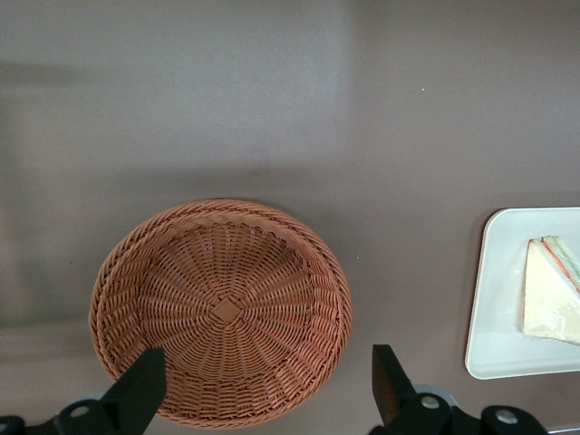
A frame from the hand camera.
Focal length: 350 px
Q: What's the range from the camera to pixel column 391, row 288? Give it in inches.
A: around 19.0 inches
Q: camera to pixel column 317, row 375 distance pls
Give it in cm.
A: around 43.8 centimeters
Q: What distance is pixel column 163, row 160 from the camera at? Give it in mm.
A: around 403 millimeters
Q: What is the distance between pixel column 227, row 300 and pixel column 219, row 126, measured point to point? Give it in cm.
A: around 20.9 centimeters
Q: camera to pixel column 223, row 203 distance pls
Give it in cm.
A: around 36.7 centimeters
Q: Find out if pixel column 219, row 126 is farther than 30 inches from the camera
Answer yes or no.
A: no
